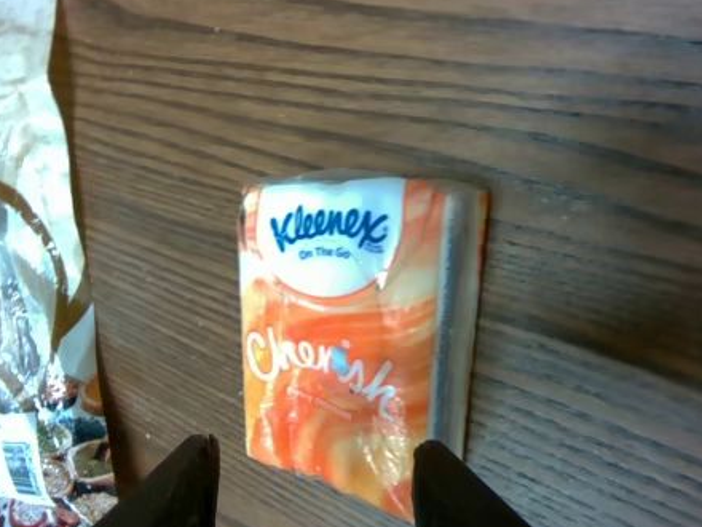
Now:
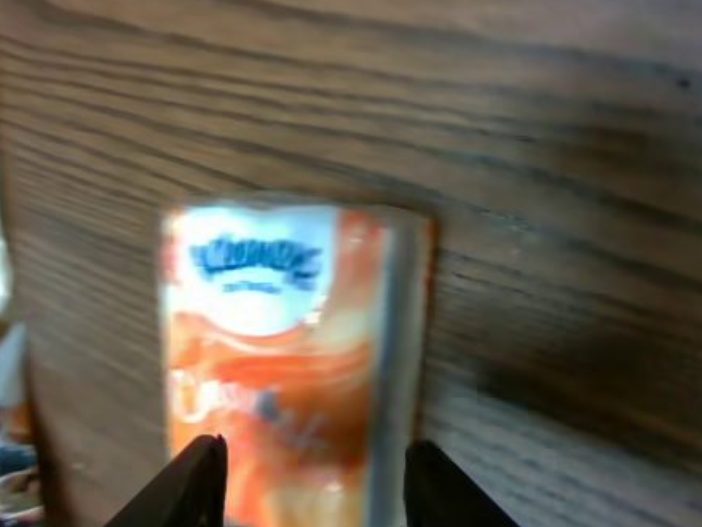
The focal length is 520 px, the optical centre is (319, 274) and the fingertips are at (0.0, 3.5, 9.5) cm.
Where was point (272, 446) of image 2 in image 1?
[341, 398]
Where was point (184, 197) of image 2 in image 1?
[257, 179]
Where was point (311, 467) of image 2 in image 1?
[379, 415]
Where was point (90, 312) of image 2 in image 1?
[160, 291]
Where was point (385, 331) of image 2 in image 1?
[447, 289]
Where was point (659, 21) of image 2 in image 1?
[701, 2]
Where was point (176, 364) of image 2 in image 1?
[253, 328]
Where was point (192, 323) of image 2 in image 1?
[268, 289]
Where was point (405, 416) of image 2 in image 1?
[461, 373]
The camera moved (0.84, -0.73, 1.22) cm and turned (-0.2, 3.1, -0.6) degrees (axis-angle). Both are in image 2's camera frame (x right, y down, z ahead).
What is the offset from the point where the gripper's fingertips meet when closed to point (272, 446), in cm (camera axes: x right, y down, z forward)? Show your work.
In image 1: (341, 398)
Lens distortion: small
With the camera's turn undone = (341, 398) rotated by (0.2, -3.1, 0.6) degrees = (312, 396)
Disparity in y = 396 − 446 = -50 px
Pixels from centre = 396 − 274 = 122 px
Depth = (focal length × move down − pixels from centre × move ahead) ÷ disparity = (520 × (-0.73) − 122 × 1.22) ÷ (-50) = (-379.6 − 148.84) ÷ (-50) = -528.44 ÷ (-50) = 10.6 cm
Right of the camera = (x − centre x) × depth ÷ focal length = (272 − 319) × 10.6 ÷ 520 = -1.0 cm
Down from the camera = (y − centre y) × depth ÷ focal length = (446 − 274) × 10.6 ÷ 520 = 3.5 cm
From the fingertips = (right, down, depth) − fingertips = (-1.0, 3.5, 10.6) − (0.0, 3.5, 9.5) = (-1.0, 0.0, 1.1) cm
Between the fingers? maybe
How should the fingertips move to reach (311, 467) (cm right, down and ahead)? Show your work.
In image 1: (379, 415)
Lens distortion: small
With the camera's turn undone = (379, 415) rotated by (0.2, -3.1, 0.6) degrees = (349, 413)
Disparity in y = 413 − 467 = -54 px
Pixels from centre = 413 − 274 = 139 px
Depth = (focal length × move down − pixels from centre × move ahead) ÷ disparity = (520 × (-0.73) − 139 × 1.22) ÷ (-54) = (-379.6 − 169.58) ÷ (-54) = -549.18 ÷ (-54) = 10.2 cm
Right of the camera = (x − centre x) × depth ÷ focal length = (311 − 319) × 10.2 ÷ 520 = -0.2 cm
Down from the camera = (y − centre y) × depth ÷ focal length = (467 − 274) × 10.2 ÷ 520 = 3.8 cm
From the fingertips = (right, down, depth) − fingertips = (-0.2, 3.8, 10.2) − (0.0, 3.5, 9.5) = (-0.2, 0.3, 0.7) cm
Between the fingers? maybe
